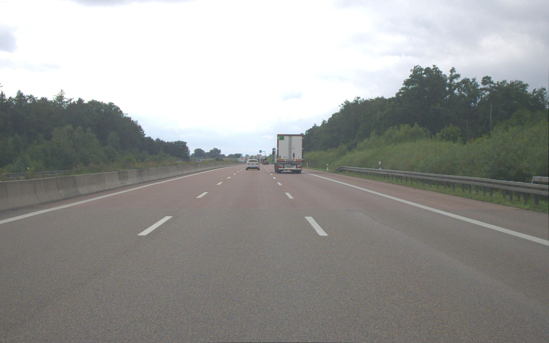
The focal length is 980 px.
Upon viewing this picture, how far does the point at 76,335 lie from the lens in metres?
8.46

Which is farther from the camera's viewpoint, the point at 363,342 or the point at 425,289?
the point at 425,289

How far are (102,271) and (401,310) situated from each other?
15.8 feet

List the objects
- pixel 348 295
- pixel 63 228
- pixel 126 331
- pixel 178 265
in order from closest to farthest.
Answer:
pixel 126 331
pixel 348 295
pixel 178 265
pixel 63 228

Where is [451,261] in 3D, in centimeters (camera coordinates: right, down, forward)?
(266, 139, 1464)

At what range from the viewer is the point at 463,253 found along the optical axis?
15.7 meters

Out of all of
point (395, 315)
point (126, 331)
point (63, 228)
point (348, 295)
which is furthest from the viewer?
point (63, 228)

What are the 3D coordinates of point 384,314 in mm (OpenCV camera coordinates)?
(1109, 1442, 9720)

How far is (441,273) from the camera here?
1315 centimetres

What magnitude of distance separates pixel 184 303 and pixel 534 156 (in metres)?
37.5

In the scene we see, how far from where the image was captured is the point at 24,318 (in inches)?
361

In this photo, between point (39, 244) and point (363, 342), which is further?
point (39, 244)

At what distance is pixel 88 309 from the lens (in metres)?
9.81

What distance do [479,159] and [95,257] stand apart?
40439 millimetres

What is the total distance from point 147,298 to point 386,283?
308cm

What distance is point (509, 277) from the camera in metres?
12.7

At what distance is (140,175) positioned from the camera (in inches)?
2136

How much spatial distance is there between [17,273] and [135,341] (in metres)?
5.17

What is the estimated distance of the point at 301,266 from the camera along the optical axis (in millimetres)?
13917

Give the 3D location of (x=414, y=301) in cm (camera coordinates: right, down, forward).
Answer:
(152, 142, 1046)

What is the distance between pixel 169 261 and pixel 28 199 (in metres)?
15.3

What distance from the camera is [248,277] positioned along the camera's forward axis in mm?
12432
